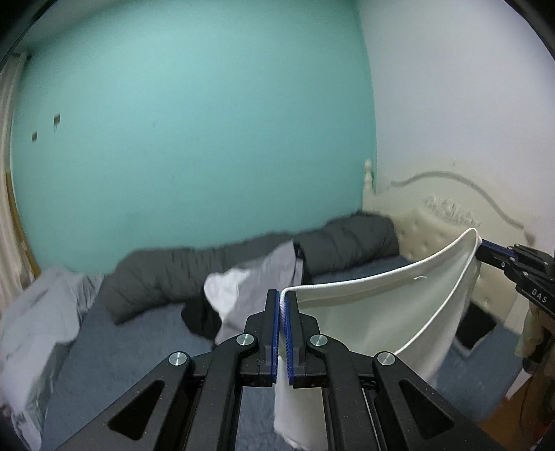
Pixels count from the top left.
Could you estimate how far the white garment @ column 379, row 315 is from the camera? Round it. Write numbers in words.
thirteen centimetres
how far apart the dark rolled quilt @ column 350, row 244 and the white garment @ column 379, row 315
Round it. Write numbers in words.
one hundred fourteen centimetres
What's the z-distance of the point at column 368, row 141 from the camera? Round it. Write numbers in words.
one hundred forty-four centimetres
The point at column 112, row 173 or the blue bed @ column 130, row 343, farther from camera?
the point at column 112, row 173
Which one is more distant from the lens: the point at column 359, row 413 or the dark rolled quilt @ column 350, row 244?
the dark rolled quilt @ column 350, row 244
